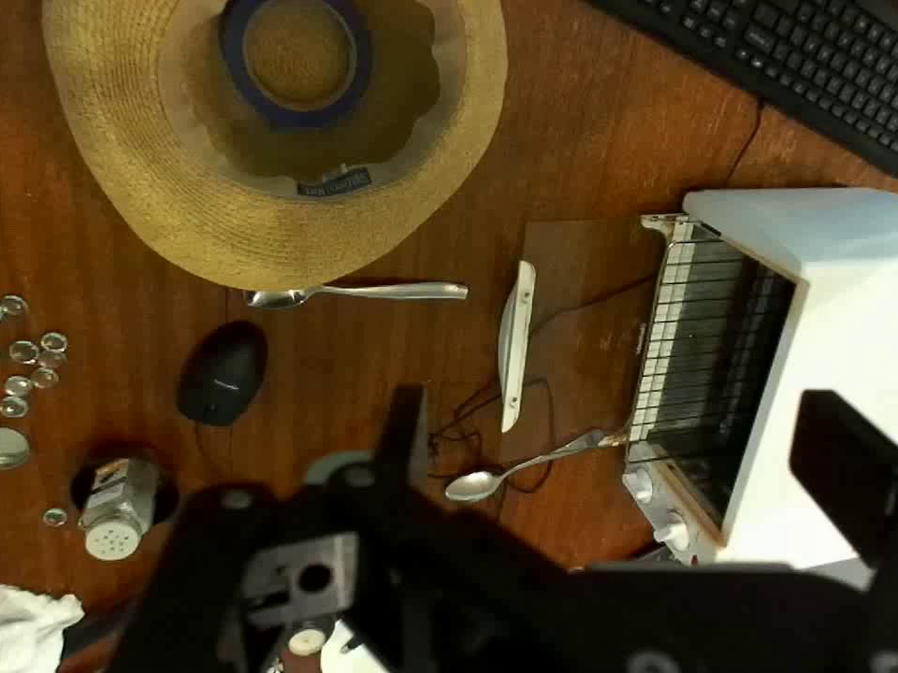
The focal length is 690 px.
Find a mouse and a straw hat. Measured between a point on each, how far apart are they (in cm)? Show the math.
Mouse: at (225, 375), depth ≈ 61.3 cm
Straw hat: at (267, 233), depth ≈ 47.6 cm
Gap in the image plane ≈ 13.2 cm
Depth gap = 61.3 − 47.6 = 13.7 cm
Straight-line distance = √(gap in the image plane² + depth gap²) = √(13.2² + 13.7²) = 19.0 cm
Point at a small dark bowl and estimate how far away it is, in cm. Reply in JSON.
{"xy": [81, 482], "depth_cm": 61.7}
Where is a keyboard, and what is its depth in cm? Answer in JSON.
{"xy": [809, 65], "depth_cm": 64.9}
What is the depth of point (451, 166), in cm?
51.1
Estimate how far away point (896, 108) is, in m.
0.702
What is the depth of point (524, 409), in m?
0.772
